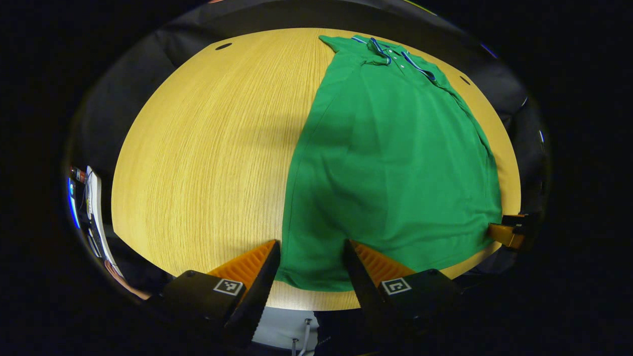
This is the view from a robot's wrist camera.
**Point (393, 269) is less than 5 cm from camera, true? Format: JSON**
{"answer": false}

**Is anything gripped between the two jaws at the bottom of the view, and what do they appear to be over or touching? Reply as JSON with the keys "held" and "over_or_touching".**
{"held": null, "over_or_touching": "garment"}

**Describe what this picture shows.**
A wide-angle view from a gripper shows a green collared shirt spread on a light wooden tabletop, with two black and orange jaws at the bottom and another orange-tipped gripper at the right edge.

**Which is farther away in this picture, point (314, 77) or point (374, 216)? Format: JSON**
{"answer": "point (314, 77)"}

**From the viewpoint of this shot, is the shirt @ (391, 162) under 30 cm away? Format: JSON**
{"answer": true}

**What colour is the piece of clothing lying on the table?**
The piece of clothing is green.

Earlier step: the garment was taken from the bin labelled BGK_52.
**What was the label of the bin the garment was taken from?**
The bin was labelled BGK_52.

